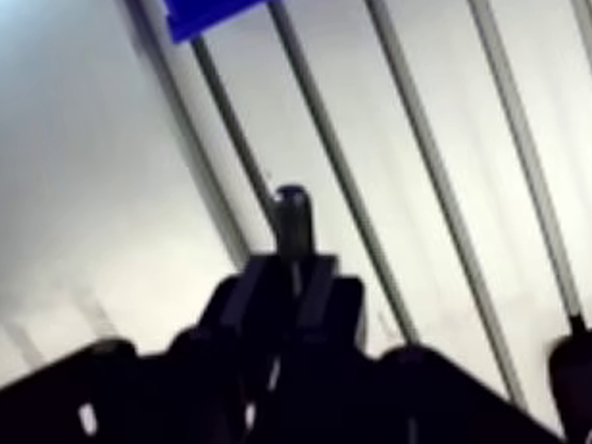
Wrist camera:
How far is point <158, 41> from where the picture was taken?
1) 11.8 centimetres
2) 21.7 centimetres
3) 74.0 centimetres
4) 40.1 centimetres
4

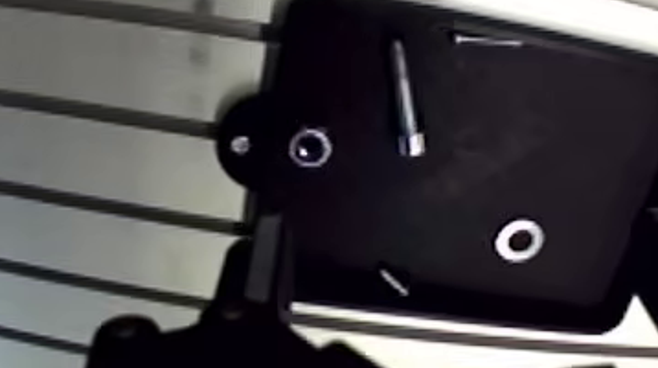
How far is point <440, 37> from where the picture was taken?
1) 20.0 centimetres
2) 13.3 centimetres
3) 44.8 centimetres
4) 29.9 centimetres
4

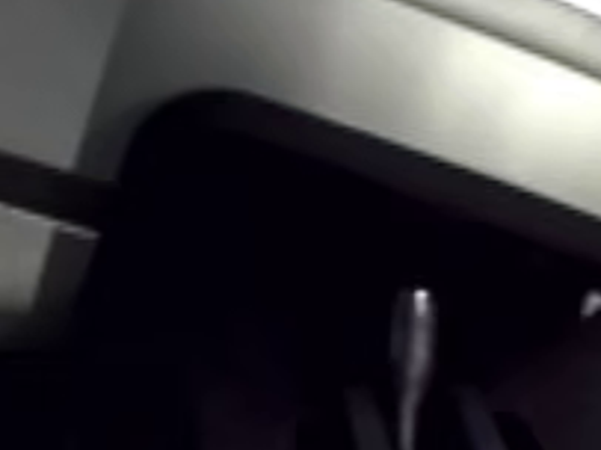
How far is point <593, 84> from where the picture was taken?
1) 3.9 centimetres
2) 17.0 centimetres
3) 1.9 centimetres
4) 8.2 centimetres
2

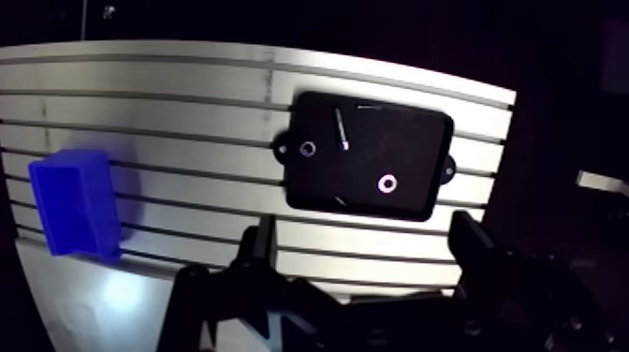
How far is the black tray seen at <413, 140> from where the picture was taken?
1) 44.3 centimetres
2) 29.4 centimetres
1

